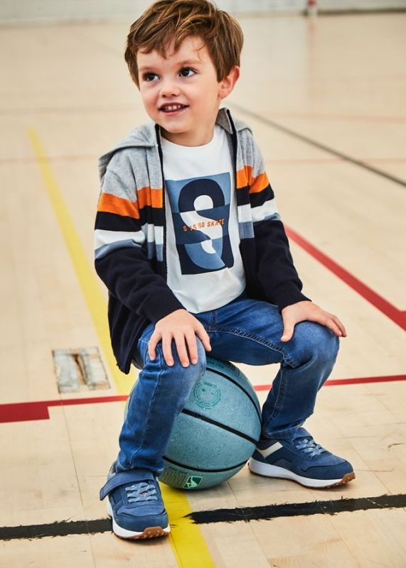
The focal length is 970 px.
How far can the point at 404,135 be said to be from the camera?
8.68 meters

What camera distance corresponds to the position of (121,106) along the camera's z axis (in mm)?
10625

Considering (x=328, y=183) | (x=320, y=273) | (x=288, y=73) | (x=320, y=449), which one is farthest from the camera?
(x=288, y=73)

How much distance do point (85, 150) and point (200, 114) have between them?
227 inches

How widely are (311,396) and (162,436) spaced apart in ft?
1.54

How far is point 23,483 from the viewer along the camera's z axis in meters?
2.83

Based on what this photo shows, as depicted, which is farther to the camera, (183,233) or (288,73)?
(288,73)

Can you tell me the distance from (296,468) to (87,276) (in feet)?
7.79

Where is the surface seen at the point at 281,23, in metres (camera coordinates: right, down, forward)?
(1.75, -5.79, 21.47)

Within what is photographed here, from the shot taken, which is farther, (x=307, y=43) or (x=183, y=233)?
(x=307, y=43)

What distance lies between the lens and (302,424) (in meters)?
2.88

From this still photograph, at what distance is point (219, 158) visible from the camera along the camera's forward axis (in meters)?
2.72

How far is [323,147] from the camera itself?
27.3 ft

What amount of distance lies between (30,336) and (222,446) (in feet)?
5.48

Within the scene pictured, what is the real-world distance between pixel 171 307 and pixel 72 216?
12.5ft

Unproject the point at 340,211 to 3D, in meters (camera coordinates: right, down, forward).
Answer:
(0.88, -0.46, 6.19)

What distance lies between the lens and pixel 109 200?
8.38ft

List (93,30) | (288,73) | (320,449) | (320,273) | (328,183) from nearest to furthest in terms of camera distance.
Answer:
(320,449) < (320,273) < (328,183) < (288,73) < (93,30)

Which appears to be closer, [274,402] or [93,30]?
[274,402]

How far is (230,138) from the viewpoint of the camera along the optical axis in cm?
276

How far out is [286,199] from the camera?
658cm

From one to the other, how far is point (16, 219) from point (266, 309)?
11.9 feet

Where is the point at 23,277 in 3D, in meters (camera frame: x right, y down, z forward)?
(-0.91, -0.03, 4.88)
